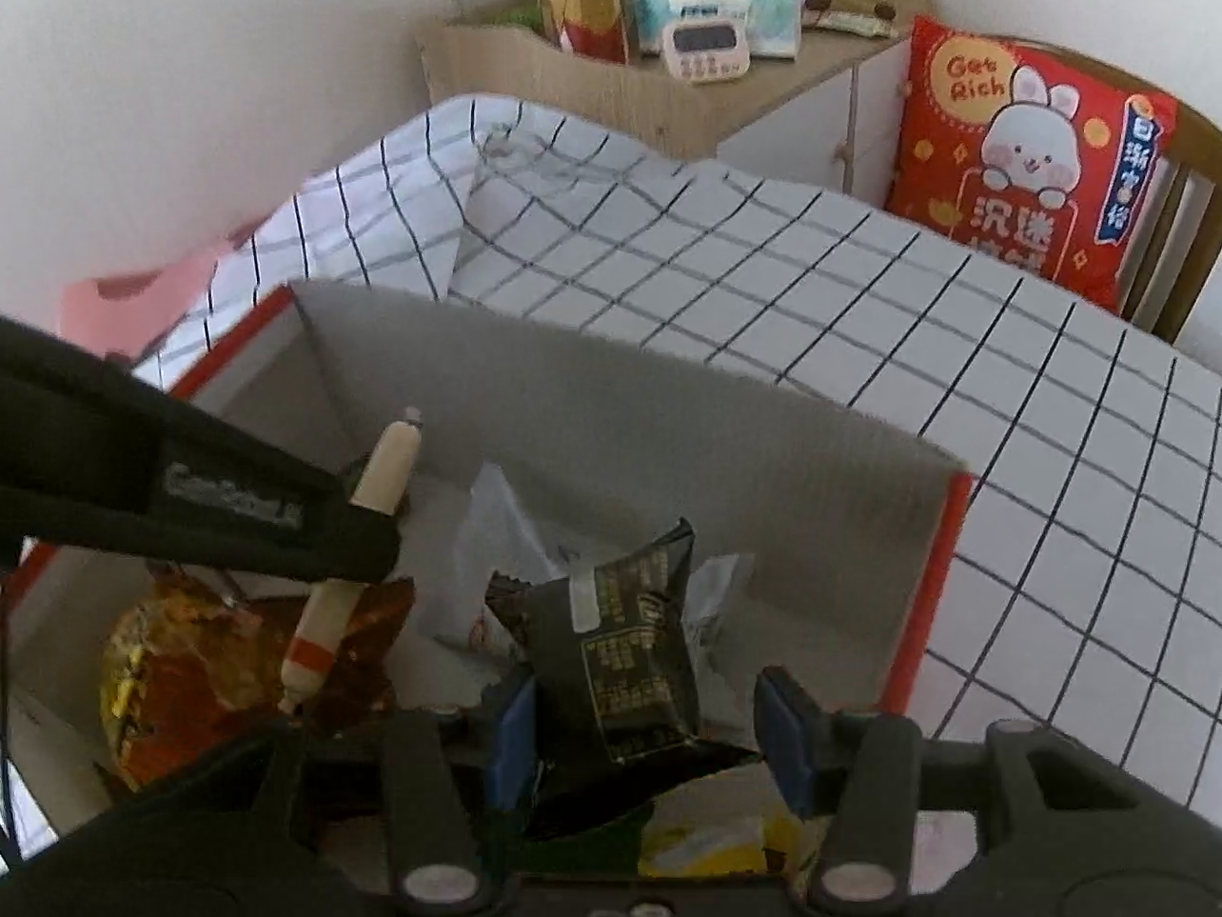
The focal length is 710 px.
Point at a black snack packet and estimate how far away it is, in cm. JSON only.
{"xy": [601, 637], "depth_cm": 14.2}
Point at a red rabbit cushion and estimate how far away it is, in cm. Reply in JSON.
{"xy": [1025, 155], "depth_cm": 69.1}
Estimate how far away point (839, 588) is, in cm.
24.4
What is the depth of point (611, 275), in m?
0.42
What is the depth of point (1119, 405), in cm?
32.8
